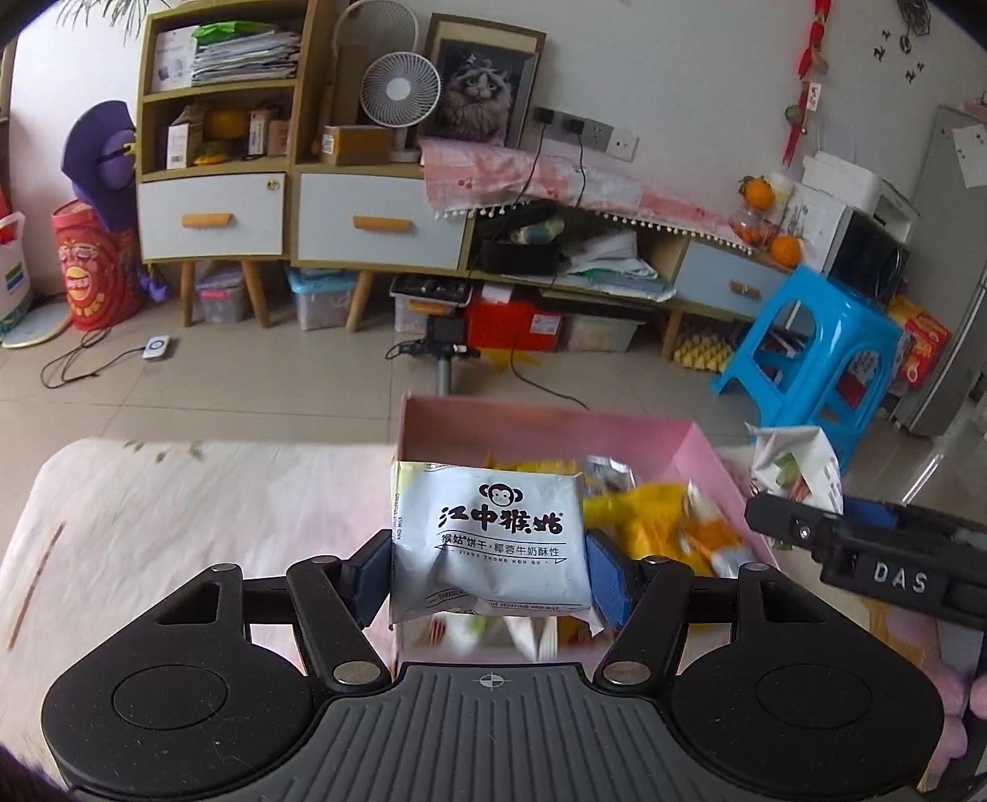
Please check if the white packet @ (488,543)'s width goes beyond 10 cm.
no
